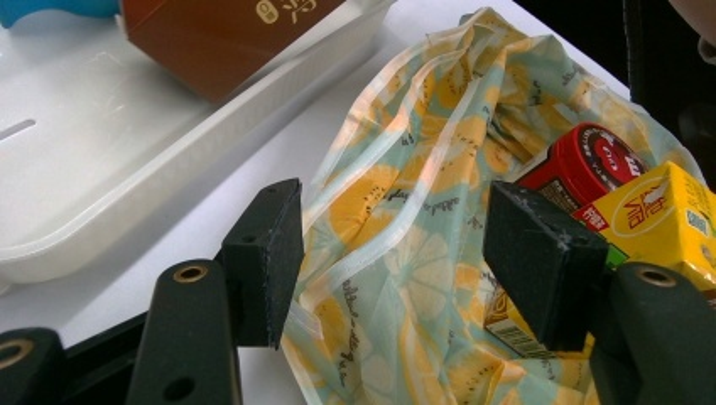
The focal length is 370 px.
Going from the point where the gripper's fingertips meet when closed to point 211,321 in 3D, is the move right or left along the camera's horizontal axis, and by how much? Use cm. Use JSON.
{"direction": "left", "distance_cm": 3.3}

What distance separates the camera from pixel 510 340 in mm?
207

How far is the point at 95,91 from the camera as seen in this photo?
185 mm

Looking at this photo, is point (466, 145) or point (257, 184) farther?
point (257, 184)

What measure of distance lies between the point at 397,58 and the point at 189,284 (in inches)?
7.02

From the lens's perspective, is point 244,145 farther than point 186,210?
Yes

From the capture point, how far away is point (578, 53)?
44.9 centimetres

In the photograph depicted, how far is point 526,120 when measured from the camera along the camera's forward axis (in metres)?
0.291

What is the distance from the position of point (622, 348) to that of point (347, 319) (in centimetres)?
8.4

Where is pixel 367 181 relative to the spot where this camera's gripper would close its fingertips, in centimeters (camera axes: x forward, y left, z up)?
(5.1, 0.6, 1.1)

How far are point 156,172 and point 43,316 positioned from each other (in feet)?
0.219

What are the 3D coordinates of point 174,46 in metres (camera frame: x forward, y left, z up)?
(0.177, 0.089, 0.076)

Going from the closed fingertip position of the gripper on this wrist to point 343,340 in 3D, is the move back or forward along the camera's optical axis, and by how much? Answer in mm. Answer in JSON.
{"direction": "forward", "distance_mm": 22}

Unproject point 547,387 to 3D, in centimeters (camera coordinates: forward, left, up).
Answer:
(15.0, -7.8, -7.6)

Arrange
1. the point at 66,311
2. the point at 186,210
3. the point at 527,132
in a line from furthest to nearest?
1. the point at 527,132
2. the point at 186,210
3. the point at 66,311

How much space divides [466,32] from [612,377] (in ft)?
0.661

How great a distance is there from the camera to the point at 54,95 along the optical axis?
17.6 cm

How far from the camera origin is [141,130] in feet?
0.607

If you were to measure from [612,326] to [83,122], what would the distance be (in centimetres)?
21.8

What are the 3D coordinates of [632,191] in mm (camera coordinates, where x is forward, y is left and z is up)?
(181, -137, 6)

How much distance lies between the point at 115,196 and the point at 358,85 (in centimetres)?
18.5

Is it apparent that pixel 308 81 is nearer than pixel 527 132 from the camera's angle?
Yes

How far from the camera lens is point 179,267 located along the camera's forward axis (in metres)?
0.072

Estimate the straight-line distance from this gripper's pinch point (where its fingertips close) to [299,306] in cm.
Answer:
4.9

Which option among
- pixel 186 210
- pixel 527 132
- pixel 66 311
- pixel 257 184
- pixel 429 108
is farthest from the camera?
pixel 527 132

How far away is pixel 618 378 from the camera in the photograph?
0.211ft

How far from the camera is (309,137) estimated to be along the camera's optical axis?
0.747 ft
